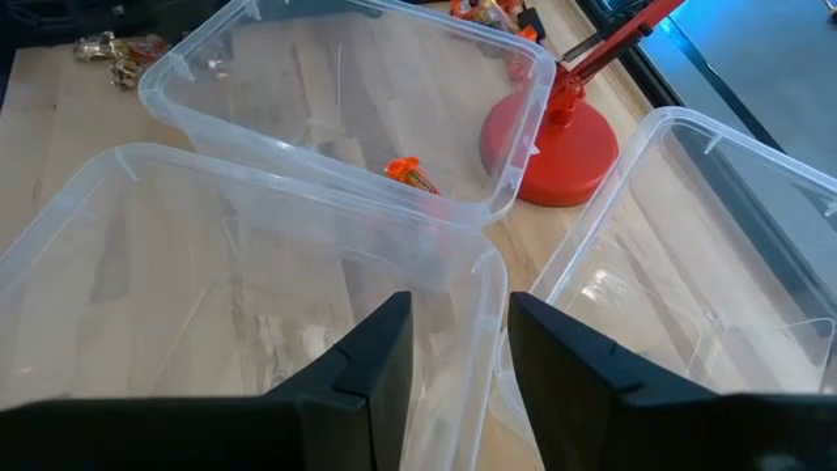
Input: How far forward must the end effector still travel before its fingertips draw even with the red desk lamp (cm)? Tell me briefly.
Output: Roughly 33.6 cm.
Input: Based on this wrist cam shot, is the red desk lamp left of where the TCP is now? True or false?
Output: False
